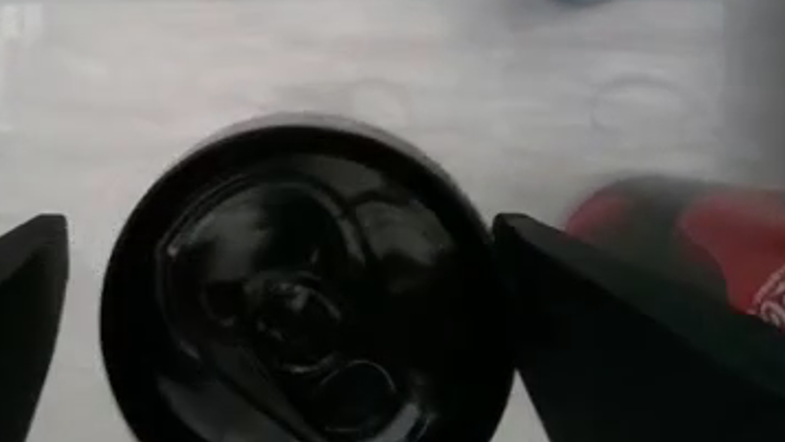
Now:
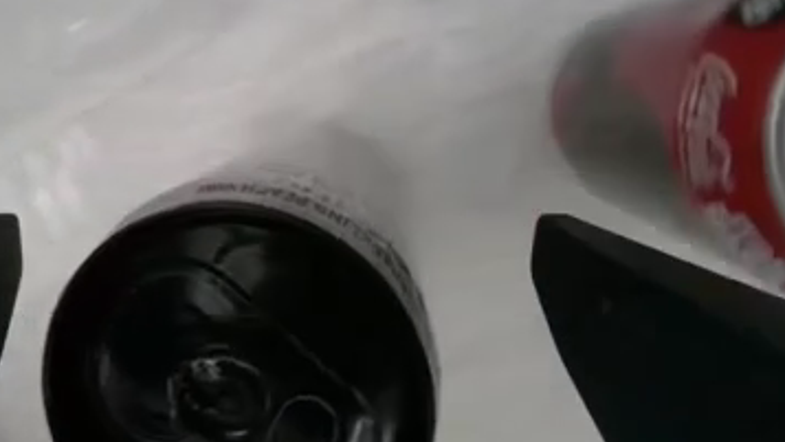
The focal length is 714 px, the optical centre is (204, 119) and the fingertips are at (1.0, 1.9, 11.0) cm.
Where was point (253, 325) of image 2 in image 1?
[361, 276]
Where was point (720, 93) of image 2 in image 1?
out of view
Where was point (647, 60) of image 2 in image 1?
[728, 232]
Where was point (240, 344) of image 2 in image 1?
[336, 287]
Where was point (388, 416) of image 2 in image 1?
[431, 410]
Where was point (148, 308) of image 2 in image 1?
[260, 210]
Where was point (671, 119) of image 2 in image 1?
[746, 293]
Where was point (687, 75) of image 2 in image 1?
[783, 264]
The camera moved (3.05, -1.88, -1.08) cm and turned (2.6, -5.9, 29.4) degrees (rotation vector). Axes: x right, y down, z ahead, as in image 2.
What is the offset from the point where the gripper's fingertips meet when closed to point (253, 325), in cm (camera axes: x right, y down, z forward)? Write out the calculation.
In image 1: (361, 276)
Lens distortion: small
Corrected for the turn = (361, 276) rotated by (-2.6, 5.9, -29.4) degrees = (507, 194)
Disparity in x = 507 - 253 = 254 px
Pixels from centre = 507 - 204 = 303 px
Depth = (focal length * move right - pixels from centre * move ahead) / disparity = (714 * 3.05 - 303 * (-1.08)) / 254 = (2177.7 - (-327.24)) / 254 = 2504.94 / 254 = 9.9 cm
Right of the camera = (x - centre x) * depth / focal length = (253 - 204) * 9.9 / 714 = 0.7 cm
Down from the camera = (y - centre y) * depth / focal length = (325 - 119) * 9.9 / 714 = 2.9 cm
Offset = (right, down, depth) - fingertips = (0.7, 2.9, 9.9) - (1.0, 1.9, 11.0) = (-0.3, 1.0, -1.1) cm
Would closing now pinch that exact spot? yes
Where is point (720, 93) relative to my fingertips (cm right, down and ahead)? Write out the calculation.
In image 1: out of view, so can't triangulate
Depth ~ 11.8 cm
Right of the camera = (x - centre x) * depth / focal length = (720 - 204) * 11.8 / 714 = 8.5 cm
Down from the camera = (y - centre y) * depth / focal length = (93 - 119) * 11.8 / 714 = -0.4 cm
Offset = (right, down, depth) - fingertips = (8.5, -0.4, 11.8) - (1.0, 1.9, 11.0) = (7.5, -2.3, 0.8) cm
Would closing now pinch that exact spot? no
